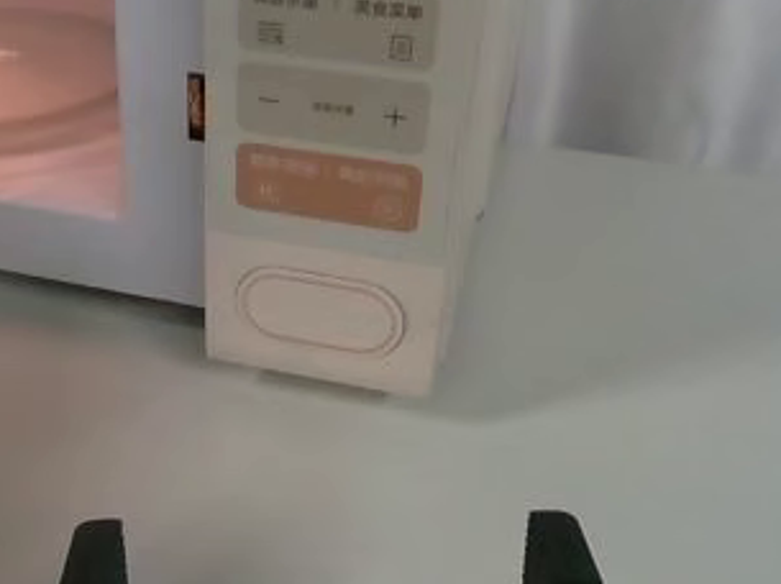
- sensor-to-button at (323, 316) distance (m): 0.340
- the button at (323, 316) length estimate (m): 0.057
